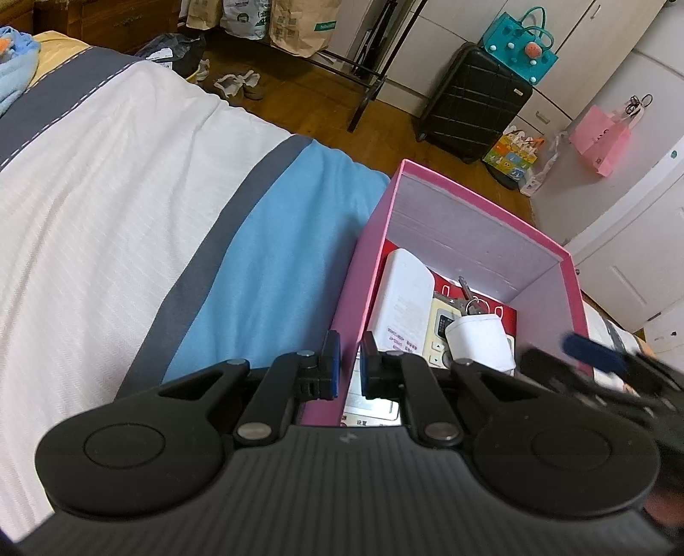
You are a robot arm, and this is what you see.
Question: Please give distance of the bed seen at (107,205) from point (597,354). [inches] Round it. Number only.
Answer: 17

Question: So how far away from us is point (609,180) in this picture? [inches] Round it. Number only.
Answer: 39

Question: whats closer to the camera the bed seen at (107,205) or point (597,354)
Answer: point (597,354)

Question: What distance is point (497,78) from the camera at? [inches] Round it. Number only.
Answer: 41

